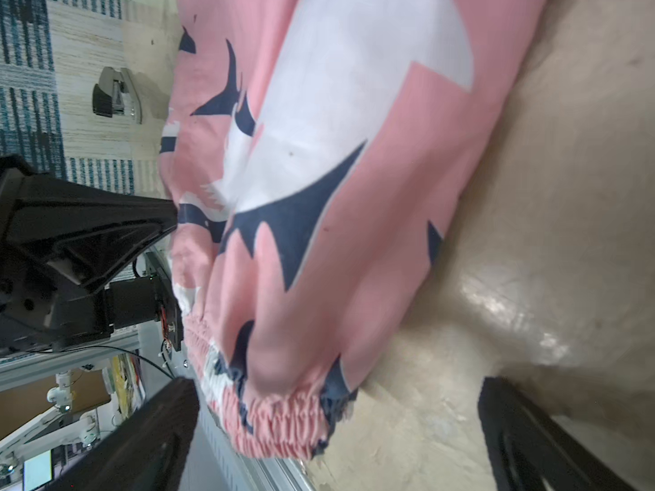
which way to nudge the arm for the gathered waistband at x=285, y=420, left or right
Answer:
Left
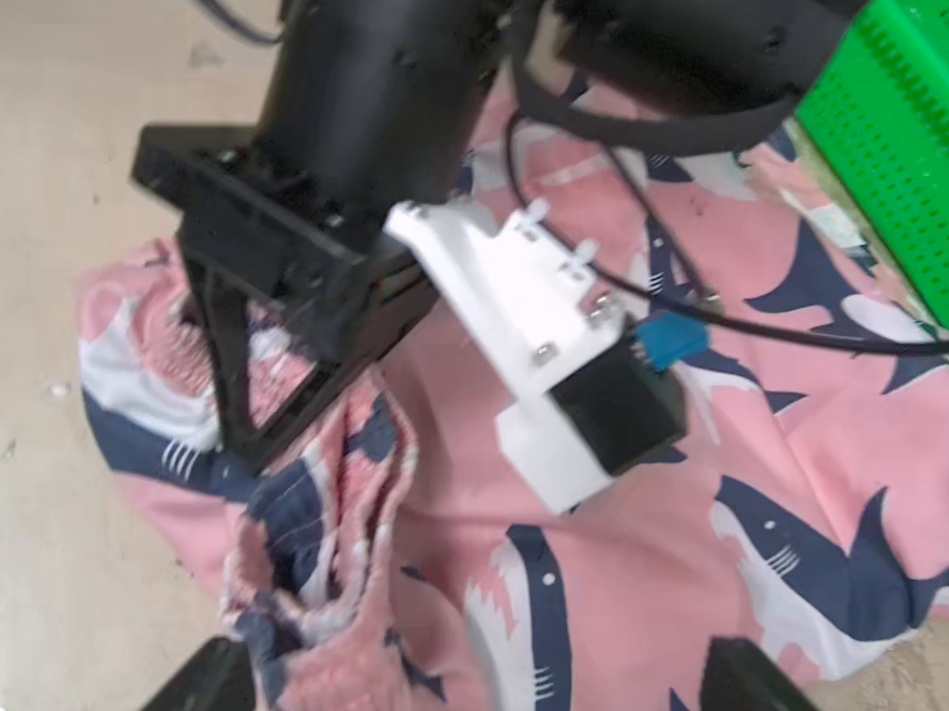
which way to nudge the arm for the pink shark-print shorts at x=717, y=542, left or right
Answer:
Right
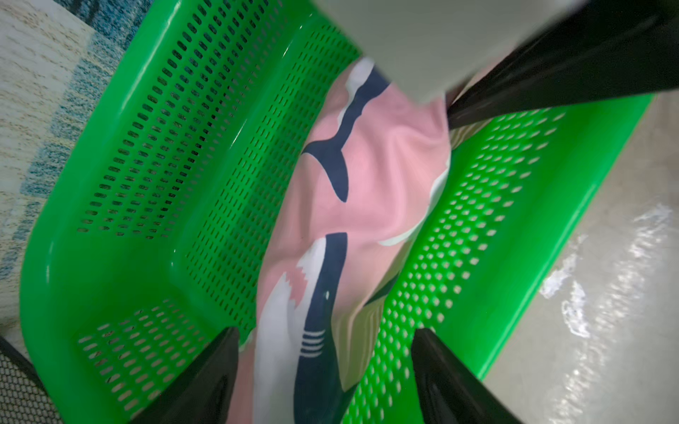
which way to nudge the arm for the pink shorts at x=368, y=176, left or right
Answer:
Right
